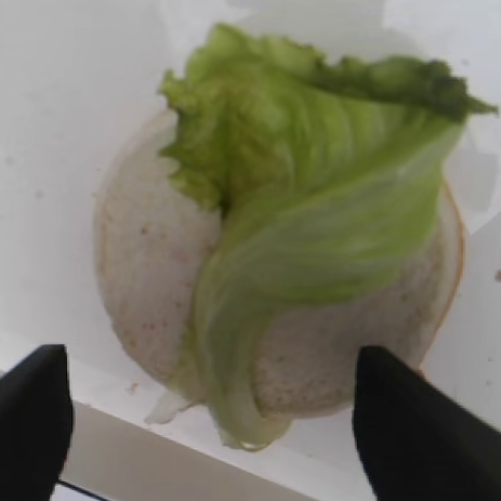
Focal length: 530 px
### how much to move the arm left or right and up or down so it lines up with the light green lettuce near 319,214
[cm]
right 2.0 cm, up 4.2 cm

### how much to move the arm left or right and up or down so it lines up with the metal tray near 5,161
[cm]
left 5.8 cm, up 4.1 cm

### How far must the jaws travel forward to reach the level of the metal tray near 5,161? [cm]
~4.8 cm

